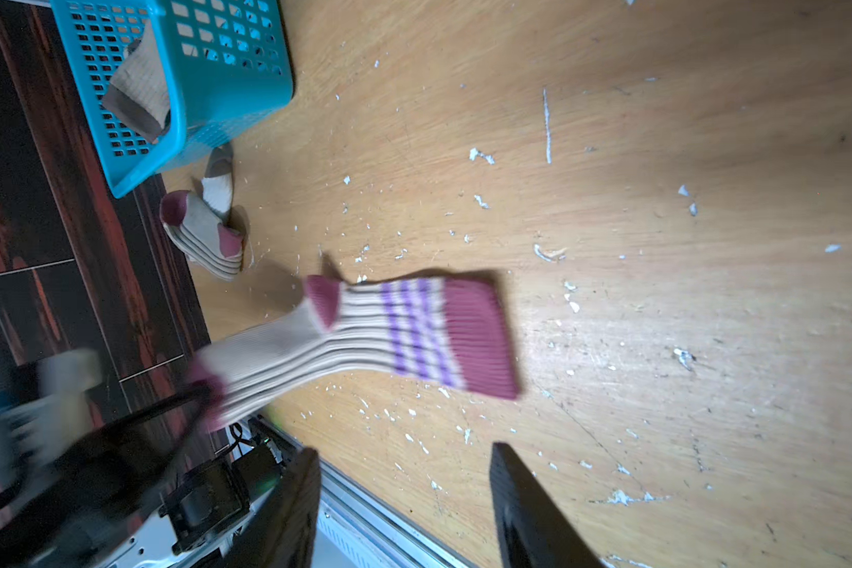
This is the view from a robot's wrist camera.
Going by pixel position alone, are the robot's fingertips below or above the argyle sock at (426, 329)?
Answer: In the image, the robot's fingertips are below the argyle sock at (426, 329).
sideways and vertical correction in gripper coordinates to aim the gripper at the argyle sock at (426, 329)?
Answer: Move 2.1cm right and 6.0cm down.
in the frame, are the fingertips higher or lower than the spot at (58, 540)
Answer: In the frame, the fingertips appear higher than the spot at (58, 540).
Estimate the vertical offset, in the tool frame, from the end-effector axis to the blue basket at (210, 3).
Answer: Move the gripper 13.1cm up.
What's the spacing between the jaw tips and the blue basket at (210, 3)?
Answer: Around 27.3cm, I'd say.
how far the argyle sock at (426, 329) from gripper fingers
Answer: About 15.6cm from the argyle sock at (426, 329).
